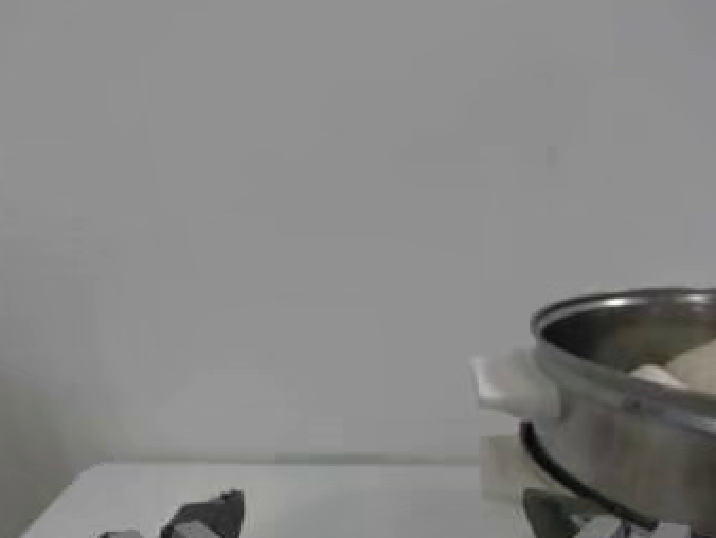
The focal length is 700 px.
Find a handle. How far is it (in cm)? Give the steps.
Location: (515, 390)
Endpoints: (478, 394), (553, 382)
Size in pixels = √((553 - 478)² + (394 - 382)²) = 76 px
Real size ≈ 4.2 cm
Depth = focal length · real size / size in pixels = 700 · 4.2 / 76 = 38.7 cm
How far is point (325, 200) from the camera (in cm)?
69.9
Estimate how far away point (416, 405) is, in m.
0.75
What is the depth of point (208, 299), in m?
0.73
